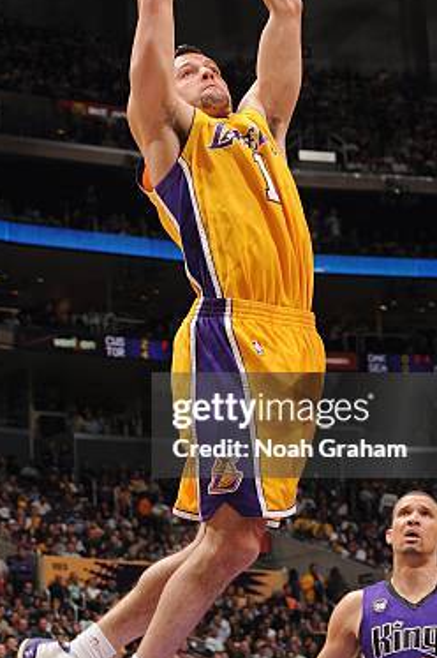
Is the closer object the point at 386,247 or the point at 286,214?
the point at 286,214

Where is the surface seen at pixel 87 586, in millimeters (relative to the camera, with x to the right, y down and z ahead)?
(-1700, 3327, 20230)

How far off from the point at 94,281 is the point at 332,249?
4.81 m

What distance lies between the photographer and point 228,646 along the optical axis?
18.3 meters

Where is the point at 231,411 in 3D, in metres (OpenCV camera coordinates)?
(0.04, 0.27, 5.08)

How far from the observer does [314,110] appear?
31130 mm

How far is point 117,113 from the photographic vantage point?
29421 millimetres

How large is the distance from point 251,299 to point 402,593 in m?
1.24

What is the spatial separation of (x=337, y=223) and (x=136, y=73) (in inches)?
1036

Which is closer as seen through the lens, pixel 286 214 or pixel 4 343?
pixel 286 214

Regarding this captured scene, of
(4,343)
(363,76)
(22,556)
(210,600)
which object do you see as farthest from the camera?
(363,76)

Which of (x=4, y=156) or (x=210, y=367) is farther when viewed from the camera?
(x=4, y=156)

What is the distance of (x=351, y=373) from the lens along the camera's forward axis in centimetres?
3036

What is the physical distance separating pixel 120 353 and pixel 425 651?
75.9 ft

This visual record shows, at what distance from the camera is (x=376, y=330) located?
108 feet

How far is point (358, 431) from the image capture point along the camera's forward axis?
30.5 meters

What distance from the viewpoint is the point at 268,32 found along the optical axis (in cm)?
582

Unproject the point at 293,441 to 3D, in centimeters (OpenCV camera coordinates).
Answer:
(26, 38, 528)

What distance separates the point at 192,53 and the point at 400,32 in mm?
28928

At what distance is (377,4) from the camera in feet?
111

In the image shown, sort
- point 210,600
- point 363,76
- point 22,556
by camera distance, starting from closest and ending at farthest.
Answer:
point 210,600 → point 22,556 → point 363,76

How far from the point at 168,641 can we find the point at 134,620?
1.00 ft

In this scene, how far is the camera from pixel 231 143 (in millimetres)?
5383
